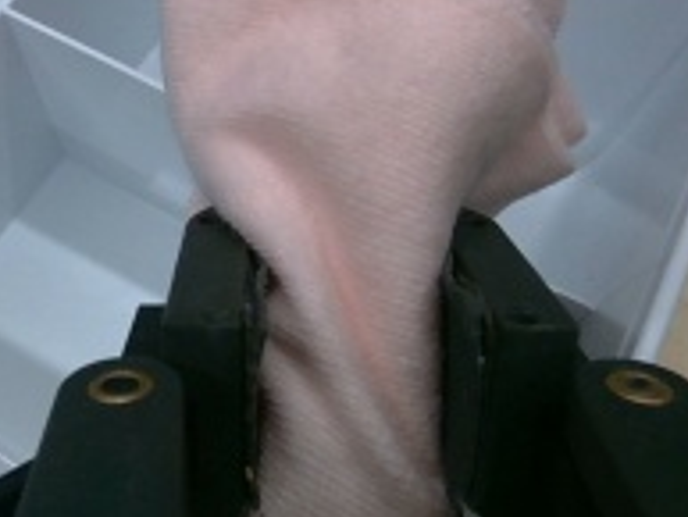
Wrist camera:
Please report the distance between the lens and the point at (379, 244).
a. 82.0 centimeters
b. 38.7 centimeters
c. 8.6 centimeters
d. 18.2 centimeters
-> c. 8.6 centimeters
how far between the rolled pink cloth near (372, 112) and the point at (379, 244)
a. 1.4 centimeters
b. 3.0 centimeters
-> a. 1.4 centimeters
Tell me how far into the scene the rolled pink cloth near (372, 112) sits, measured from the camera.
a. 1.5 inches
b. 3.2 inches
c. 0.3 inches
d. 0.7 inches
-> b. 3.2 inches
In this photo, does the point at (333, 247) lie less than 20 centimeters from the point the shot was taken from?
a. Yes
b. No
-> a. Yes
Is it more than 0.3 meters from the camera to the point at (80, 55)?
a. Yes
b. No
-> b. No
